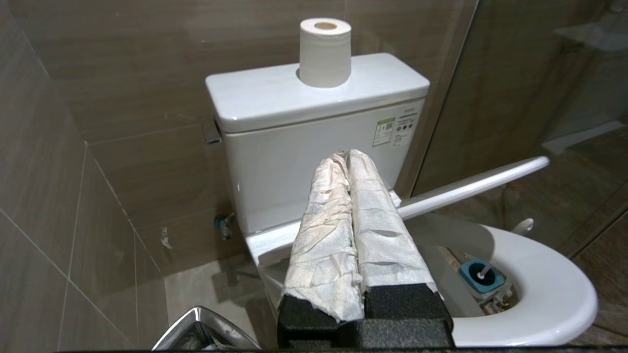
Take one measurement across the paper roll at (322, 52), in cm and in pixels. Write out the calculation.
Actual size ≈ 9.2 cm
Opposite edges: (299, 52), (350, 53)
Size in the image = sqrt((350 - 299)^2 + (53 - 52)^2) = 51 px
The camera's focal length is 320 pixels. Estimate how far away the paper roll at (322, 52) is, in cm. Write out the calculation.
Distance from the camera = focal length * actual size / size in the image = 320 * 9.2 / 51 = 57.7 cm
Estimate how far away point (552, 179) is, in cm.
77.1
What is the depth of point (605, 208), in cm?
65.7
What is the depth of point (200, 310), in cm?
72.0
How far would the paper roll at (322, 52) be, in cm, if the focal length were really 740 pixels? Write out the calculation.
Distance from the camera = focal length * actual size / size in the image = 740 * 9.2 / 51 = 133.5 cm
